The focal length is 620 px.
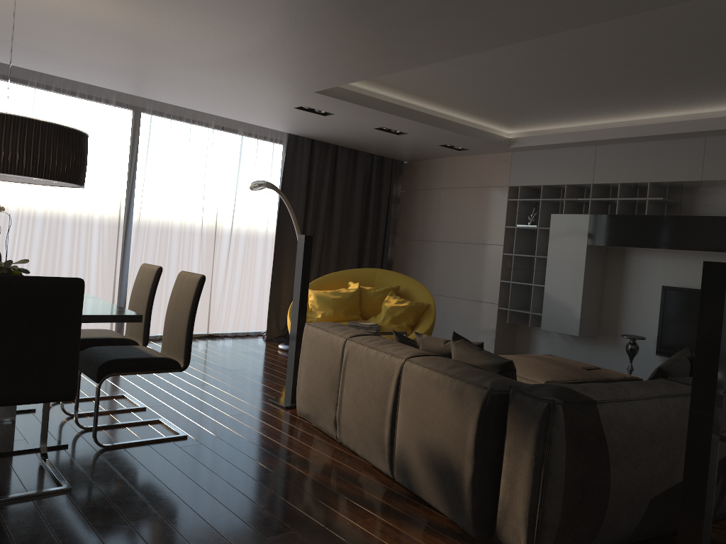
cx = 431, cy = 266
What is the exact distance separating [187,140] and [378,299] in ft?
9.20

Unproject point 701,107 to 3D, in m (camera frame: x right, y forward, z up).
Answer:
(2.34, 5.40, 1.37)

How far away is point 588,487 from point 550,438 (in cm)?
28

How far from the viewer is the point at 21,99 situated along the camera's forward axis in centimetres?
579

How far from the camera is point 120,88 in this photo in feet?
19.1

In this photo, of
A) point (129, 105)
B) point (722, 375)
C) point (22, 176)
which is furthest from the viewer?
point (129, 105)

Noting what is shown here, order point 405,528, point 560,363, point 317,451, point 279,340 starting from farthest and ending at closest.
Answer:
point 279,340, point 560,363, point 317,451, point 405,528

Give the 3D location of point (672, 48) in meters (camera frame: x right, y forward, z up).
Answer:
(1.58, 4.08, 1.42)

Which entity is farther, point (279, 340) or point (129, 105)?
point (279, 340)

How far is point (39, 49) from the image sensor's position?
4737 millimetres

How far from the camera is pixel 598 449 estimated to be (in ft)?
8.23

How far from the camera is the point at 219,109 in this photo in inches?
251

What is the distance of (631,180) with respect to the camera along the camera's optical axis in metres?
6.18

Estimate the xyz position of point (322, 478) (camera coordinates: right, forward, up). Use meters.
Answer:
(-0.56, 3.22, -1.10)

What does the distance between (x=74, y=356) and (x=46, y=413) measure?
2.02ft

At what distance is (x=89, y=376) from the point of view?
3.41 meters

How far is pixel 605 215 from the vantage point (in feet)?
20.9

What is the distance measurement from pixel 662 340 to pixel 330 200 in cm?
445

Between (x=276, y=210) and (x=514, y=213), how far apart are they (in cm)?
301

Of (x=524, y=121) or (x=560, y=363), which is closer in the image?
(x=560, y=363)

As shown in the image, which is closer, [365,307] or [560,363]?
[560,363]

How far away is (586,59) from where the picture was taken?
4.43 m

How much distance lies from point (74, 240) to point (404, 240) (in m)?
4.14
